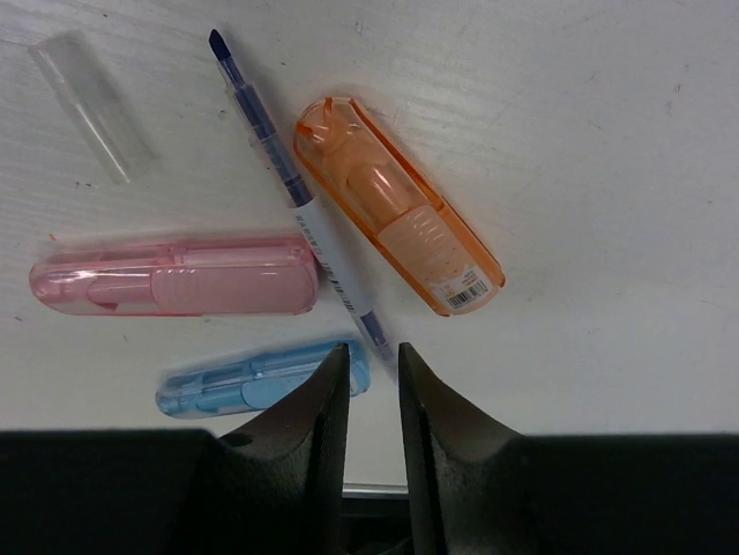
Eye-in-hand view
Depth estimate for the spot at pixel 233,116, please. -> 11.6 cm
what is distance of the spot at pixel 375,331 to the camera -> 16.8 cm
which is deeper the spot at pixel 640,273 or the thin pen at 306,202 -> The spot at pixel 640,273
Can you measure the table at 601,174 to the thin pen at 306,202? -> 9.1 cm
